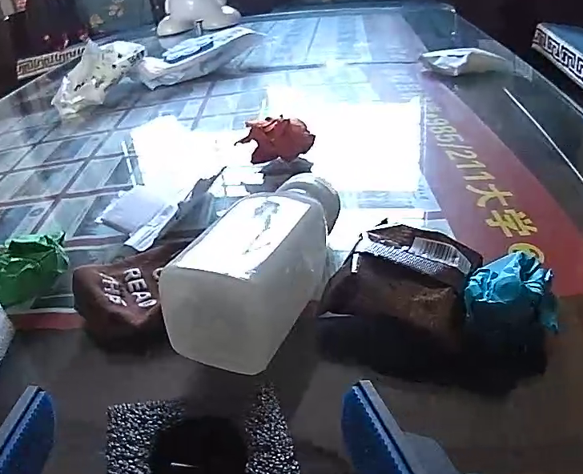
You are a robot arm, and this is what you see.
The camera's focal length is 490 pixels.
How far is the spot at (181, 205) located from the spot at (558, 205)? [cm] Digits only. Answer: 26.8
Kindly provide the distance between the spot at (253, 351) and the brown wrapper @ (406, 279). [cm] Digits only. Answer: 8.2
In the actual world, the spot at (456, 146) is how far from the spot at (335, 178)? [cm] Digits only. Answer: 12.5
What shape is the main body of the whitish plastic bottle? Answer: Boxy, with rounded corners.
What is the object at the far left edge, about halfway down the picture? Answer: It is a crumpled piece of green paper or wrapper.
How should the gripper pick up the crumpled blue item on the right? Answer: Gently, with a light squeeze.
